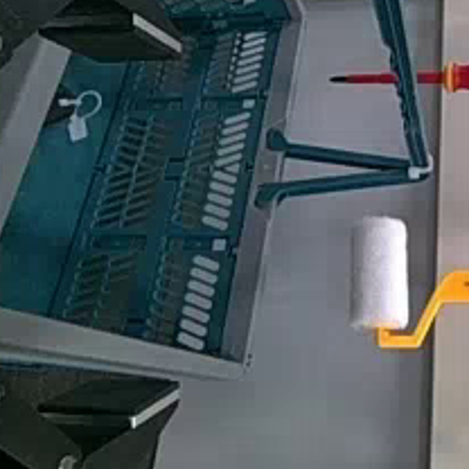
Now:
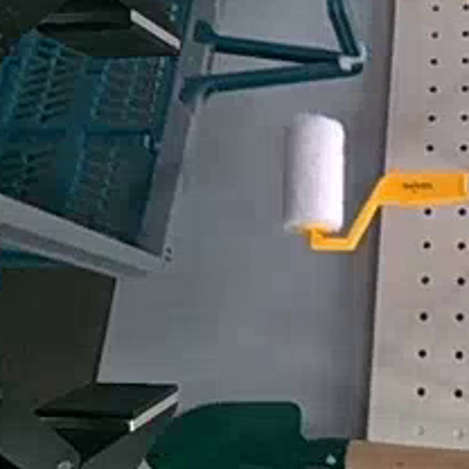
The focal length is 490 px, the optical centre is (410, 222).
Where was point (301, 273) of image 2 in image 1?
[354, 356]
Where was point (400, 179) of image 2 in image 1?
[461, 277]
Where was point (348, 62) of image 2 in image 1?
[417, 171]
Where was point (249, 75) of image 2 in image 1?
[321, 182]
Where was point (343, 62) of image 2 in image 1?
[412, 171]
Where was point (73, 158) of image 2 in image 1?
[156, 263]
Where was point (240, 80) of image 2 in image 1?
[312, 186]
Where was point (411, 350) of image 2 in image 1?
out of view
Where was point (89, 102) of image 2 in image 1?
[169, 207]
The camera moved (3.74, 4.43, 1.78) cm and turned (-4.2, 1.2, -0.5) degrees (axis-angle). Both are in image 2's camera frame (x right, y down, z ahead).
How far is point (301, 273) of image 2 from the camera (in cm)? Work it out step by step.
Match in image 1: (354, 356)
Lens distortion: small
Without the rotation = (354, 356) rotated by (4.2, -1.2, 0.5) degrees = (344, 318)
Disparity in y = 318 − 273 = 45 px
Pixels from centre = 318 − 222 = 96 px
Depth = (focal length × move down − pixels from centre × move ahead) ÷ disparity = (490 × 4.43 − 96 × 1.78) ÷ 45 = (2170.7 − 170.88) ÷ 45 = 1999.82 ÷ 45 = 44.4 cm
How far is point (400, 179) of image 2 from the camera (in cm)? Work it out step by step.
Match in image 1: (461, 277)
Lens distortion: small
Without the rotation = (461, 277) rotated by (4.2, -1.2, 0.5) degrees = (450, 241)
Disparity in y = 241 − 179 = 62 px
Pixels from centre = 241 − 222 = 19 px
Depth = (focal length × move down − pixels from centre × move ahead) ÷ disparity = (490 × 4.43 − 19 × 1.78) ÷ 62 = (2170.7 − 33.82) ÷ 62 = 2136.88 ÷ 62 = 34.5 cm
